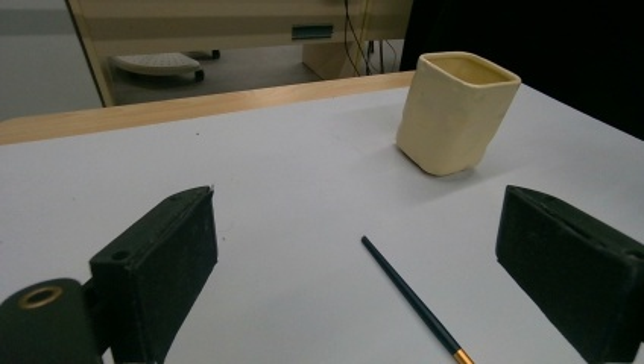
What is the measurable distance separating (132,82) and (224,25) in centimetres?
73.0

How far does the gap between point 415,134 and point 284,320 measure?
233 mm

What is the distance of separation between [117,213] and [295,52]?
2.274 m

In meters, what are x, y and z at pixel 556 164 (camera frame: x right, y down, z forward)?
(0.295, -0.022, 0.412)

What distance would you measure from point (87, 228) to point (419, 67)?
0.330m

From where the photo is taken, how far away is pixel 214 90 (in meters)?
1.773

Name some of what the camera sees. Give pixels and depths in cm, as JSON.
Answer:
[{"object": "paintbrush", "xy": [413, 299], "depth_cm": 23.8}, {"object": "cup", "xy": [456, 112], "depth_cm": 30.6}]

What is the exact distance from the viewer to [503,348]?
22.2cm

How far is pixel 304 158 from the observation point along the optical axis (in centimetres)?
36.3

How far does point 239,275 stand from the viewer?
0.798 ft

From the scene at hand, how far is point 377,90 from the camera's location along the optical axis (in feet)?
1.869

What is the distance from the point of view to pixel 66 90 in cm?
116.4

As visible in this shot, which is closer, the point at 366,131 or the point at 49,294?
the point at 49,294

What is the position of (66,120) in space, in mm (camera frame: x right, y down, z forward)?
(-309, -74, 394)

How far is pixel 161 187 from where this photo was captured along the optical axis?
11.97 inches

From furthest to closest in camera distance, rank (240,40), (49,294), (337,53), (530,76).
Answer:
1. (337,53)
2. (240,40)
3. (530,76)
4. (49,294)

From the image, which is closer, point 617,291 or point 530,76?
point 617,291

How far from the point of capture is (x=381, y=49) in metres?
1.914
